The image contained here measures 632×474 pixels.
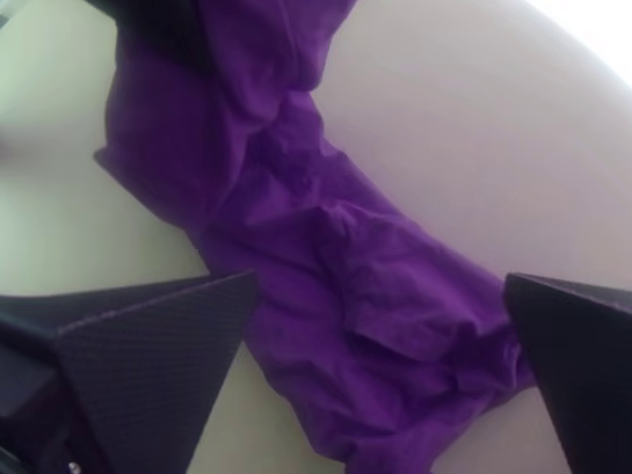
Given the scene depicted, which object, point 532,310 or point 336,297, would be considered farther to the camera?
point 336,297

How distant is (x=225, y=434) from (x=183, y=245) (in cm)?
16.1

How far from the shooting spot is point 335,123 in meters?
0.34

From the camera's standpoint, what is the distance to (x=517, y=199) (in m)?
0.29

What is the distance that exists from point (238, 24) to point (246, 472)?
1.021 ft

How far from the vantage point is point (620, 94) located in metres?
0.29

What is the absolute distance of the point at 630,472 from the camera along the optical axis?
0.04 meters

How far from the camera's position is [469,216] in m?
0.30

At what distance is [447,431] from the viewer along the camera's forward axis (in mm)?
208

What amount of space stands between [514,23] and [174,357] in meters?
0.42

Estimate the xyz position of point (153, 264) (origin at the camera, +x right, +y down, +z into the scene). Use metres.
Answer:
(-0.144, 0.028, 0.334)

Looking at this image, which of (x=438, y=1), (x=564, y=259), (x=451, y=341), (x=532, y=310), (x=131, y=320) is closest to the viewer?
(x=131, y=320)

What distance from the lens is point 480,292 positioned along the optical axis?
220mm

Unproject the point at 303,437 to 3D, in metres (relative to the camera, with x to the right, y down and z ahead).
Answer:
(-0.015, 0.156, 0.282)

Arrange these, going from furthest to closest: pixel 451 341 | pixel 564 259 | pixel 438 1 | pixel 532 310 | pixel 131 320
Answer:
pixel 438 1
pixel 564 259
pixel 451 341
pixel 532 310
pixel 131 320

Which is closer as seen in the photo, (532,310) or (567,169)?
(532,310)

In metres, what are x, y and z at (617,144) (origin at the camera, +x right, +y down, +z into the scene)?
(0.278, -0.079, 0.286)

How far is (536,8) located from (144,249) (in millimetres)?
470

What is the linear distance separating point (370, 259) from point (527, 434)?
0.653 ft

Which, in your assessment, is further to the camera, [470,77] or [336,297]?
[470,77]

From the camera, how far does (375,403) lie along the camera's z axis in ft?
0.73

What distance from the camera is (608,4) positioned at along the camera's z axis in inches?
12.58

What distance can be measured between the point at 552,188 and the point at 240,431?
0.33 m
